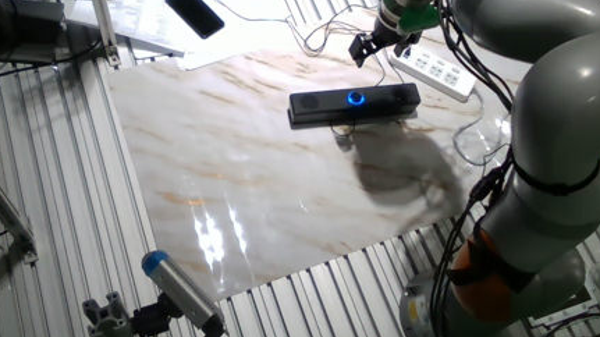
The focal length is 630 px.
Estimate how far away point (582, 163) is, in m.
0.750
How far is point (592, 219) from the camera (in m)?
0.838
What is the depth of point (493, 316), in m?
0.966
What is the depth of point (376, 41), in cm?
124.2
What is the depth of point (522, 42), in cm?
83.9
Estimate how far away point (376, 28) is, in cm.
122.6
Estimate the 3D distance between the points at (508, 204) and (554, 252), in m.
0.089
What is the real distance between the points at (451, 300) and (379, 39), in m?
0.515
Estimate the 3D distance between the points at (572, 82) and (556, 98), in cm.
2.4
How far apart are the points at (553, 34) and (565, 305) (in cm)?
43.8
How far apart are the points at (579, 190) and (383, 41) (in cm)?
55.4
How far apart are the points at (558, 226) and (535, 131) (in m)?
0.183
